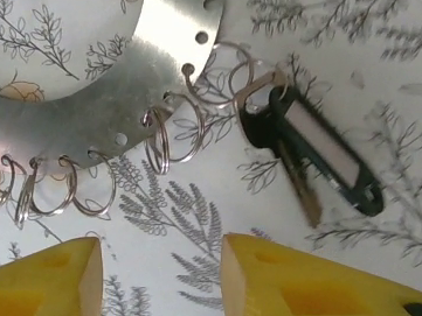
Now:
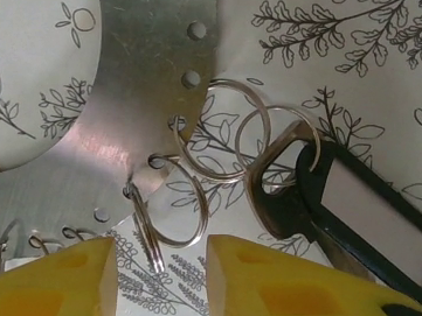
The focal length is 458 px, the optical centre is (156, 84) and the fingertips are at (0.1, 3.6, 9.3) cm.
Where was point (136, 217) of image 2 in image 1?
[148, 145]
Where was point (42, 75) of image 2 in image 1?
[93, 31]
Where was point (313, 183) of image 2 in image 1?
[281, 106]
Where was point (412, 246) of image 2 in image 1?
[347, 167]
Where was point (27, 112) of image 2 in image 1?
[76, 58]
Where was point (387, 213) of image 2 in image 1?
[332, 143]
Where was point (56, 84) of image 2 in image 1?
[102, 38]
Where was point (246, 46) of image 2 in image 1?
[241, 20]
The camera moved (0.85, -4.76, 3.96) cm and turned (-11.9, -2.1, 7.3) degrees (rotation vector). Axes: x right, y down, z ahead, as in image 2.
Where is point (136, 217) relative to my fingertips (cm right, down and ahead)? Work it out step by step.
In image 1: (148, 145)
Lens distortion: small
Without the rotation = (148, 145) rotated by (11.9, 2.1, -7.3) degrees = (167, 49)
Parallax in y = 49 - 217 = -168 px
Pixels from centre = 49 - 84 = -35 px
Depth = (focal length × move down - pixels from centre × move ahead) / parallax = (458 × (-4.76) - (-35) × 3.96) / (-168) = (-2180.08 - (-138.6)) / (-168) = -2041.48 / (-168) = 12.2 cm
Right of the camera = (x - centre x) × depth / focal length = (136 - 156) × 12.2 / 458 = -0.5 cm
Down from the camera = (y - centre y) × depth / focal length = (217 - 84) × 12.2 / 458 = 3.5 cm
From the fingertips = (right, down, depth) - fingertips = (-0.5, 3.5, 12.2) - (0.1, 3.6, 9.3) = (-0.6, -0.1, 2.9) cm
Between the fingers? no
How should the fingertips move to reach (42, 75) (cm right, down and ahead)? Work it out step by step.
In image 1: (93, 31)
Lens distortion: small
Without the rotation = (93, 31) rotated by (11.9, 2.1, -7.3) degrees = (95, -61)
Parallax in y = -61 - 75 = -136 px
Pixels from centre = -61 - 84 = -145 px
Depth = (focal length × move down - pixels from centre × move ahead) / parallax = (458 × (-4.76) - (-145) × 3.96) / (-136) = (-2180.08 - (-574.2)) / (-136) = -1605.88 / (-136) = 11.8 cm
Right of the camera = (x - centre x) × depth / focal length = (42 - 156) × 11.8 / 458 = -2.9 cm
Down from the camera = (y - centre y) × depth / focal length = (75 - 84) × 11.8 / 458 = -0.2 cm
From the fingertips = (right, down, depth) - fingertips = (-2.9, -0.2, 11.8) - (0.1, 3.6, 9.3) = (-3.0, -3.8, 2.5) cm
Between the fingers? no
